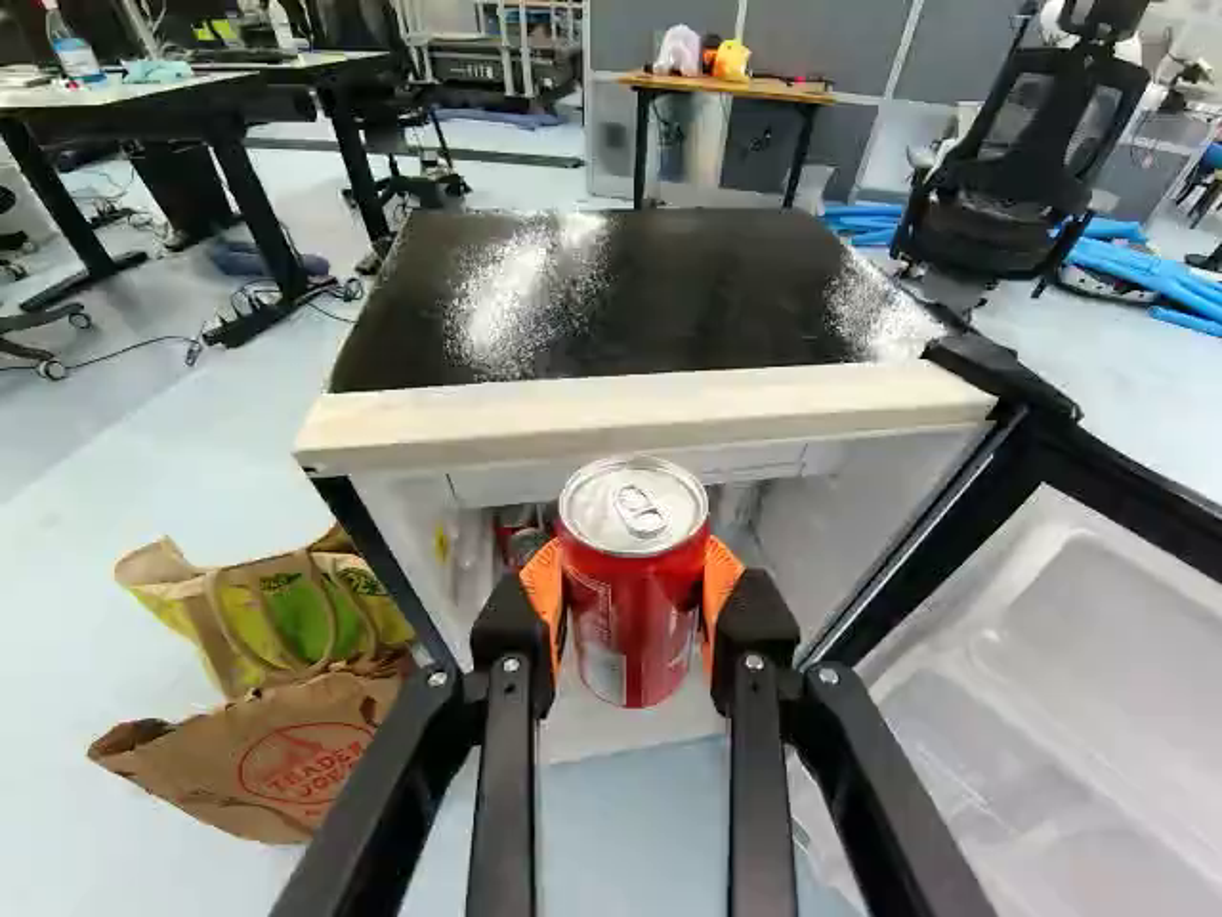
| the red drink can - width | 4.7 cm |
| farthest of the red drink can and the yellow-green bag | The yellow-green bag |
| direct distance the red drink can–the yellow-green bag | 95.2 cm |
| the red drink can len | 10.9 cm |
